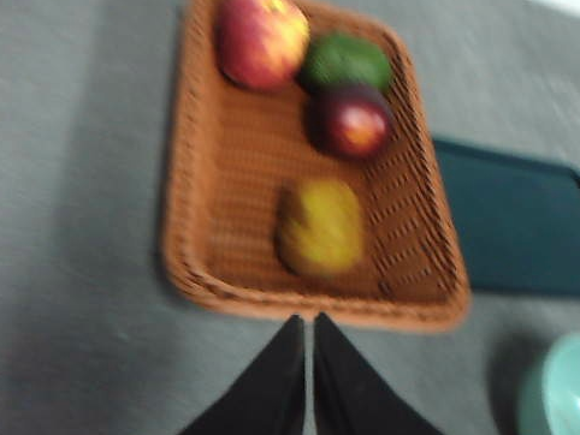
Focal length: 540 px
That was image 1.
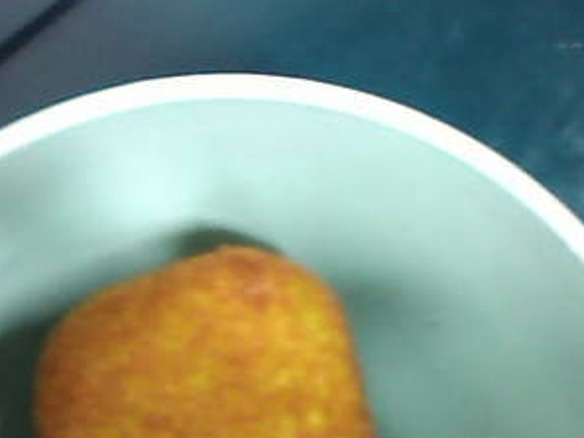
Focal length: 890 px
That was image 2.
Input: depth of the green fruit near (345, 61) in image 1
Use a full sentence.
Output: In camera coordinates, the green fruit near (345, 61) in image 1 has a depth of 438 mm.
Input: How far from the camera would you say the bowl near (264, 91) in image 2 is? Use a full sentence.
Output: The camera depth at the bowl near (264, 91) in image 2 is 126 mm.
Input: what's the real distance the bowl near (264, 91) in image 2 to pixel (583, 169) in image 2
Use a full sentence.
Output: A straight line from the bowl near (264, 91) in image 2 to pixel (583, 169) in image 2 would be 93 mm long.
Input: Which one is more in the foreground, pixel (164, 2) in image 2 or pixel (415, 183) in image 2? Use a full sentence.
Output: Comparing pixel (164, 2) in image 2 with pixel (415, 183) in image 2, the nearer to the camera is pixel (415, 183) in image 2.
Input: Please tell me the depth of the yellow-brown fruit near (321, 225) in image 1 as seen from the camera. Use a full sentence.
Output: The distance between the lens and the yellow-brown fruit near (321, 225) in image 1 is 342 mm.
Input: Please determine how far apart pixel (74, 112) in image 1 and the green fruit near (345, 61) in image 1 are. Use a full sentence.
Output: The actual distance between pixel (74, 112) in image 1 and the green fruit near (345, 61) in image 1 is close to 209 mm.
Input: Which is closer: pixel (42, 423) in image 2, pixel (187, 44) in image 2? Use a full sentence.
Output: Looking at pixel (42, 423) in image 2 and pixel (187, 44) in image 2, what sits nearer the lens is pixel (42, 423) in image 2.
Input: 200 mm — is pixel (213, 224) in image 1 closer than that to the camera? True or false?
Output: False.
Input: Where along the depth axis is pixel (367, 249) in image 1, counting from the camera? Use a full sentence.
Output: Pixel (367, 249) in image 1 has a depth from the camera of 409 mm.
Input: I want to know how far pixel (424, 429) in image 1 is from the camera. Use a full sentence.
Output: The depth of pixel (424, 429) in image 1 is 77 mm.
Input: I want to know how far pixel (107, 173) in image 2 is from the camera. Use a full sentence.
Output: The distance from the camera to pixel (107, 173) in image 2 comes out to 133 mm.
